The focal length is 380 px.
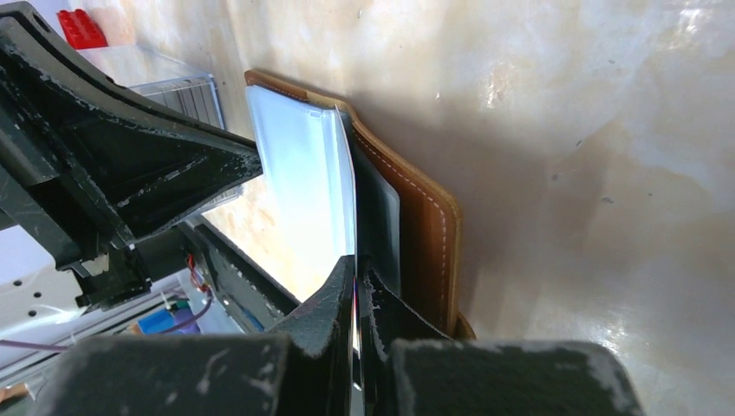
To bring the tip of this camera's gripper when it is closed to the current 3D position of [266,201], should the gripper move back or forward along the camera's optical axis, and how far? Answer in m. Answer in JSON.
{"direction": "forward", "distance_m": 0.106}

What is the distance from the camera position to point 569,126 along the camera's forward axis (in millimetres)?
86

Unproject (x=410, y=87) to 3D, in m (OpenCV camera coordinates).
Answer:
(0.013, -0.039, 0.118)

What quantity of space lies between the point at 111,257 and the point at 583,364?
1.806ft

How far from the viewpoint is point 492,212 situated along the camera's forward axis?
11.2 centimetres

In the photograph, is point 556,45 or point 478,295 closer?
point 556,45

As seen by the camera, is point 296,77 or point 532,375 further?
point 296,77

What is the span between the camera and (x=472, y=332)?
0.459ft

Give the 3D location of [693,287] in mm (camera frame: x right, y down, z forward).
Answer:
(70, 16, 79)

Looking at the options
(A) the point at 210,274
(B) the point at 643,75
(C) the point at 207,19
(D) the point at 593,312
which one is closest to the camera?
(B) the point at 643,75

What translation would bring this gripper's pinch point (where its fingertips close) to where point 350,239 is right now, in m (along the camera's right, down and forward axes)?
(-0.003, -0.008, 0.006)

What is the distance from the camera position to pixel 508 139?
0.325ft

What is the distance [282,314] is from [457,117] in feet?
0.88

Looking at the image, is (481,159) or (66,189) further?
(66,189)

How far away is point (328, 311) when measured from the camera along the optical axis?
3.49 inches

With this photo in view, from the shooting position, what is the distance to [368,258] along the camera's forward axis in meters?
0.14

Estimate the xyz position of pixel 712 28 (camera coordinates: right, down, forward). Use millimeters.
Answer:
(58, -31, 63)

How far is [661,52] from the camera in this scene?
69mm

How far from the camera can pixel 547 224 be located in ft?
0.33

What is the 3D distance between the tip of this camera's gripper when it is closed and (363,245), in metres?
0.008

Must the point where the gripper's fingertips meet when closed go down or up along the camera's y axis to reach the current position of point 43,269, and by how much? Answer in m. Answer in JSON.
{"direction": "down", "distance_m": 0.045}

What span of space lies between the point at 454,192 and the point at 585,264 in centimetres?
4.2

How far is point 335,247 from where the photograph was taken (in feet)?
0.61

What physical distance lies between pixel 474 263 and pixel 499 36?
7.0cm

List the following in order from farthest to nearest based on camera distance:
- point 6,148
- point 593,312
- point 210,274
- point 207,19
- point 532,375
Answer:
point 210,274
point 207,19
point 6,148
point 593,312
point 532,375

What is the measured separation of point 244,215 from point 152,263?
27.9 centimetres
